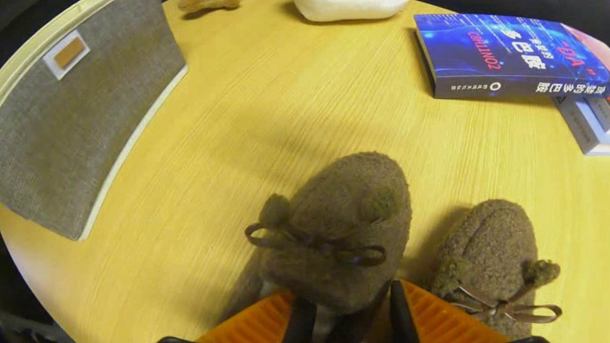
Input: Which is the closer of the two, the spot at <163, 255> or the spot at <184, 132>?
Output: spot at <163, 255>
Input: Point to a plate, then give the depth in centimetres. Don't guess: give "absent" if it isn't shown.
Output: absent
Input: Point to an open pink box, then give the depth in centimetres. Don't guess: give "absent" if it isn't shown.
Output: absent
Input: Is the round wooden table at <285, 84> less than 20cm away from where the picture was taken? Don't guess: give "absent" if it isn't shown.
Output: no
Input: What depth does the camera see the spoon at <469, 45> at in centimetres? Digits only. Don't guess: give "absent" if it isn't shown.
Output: absent
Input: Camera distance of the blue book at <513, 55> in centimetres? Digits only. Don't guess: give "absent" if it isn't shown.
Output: 23.7
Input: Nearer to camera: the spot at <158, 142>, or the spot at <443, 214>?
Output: spot at <443, 214>
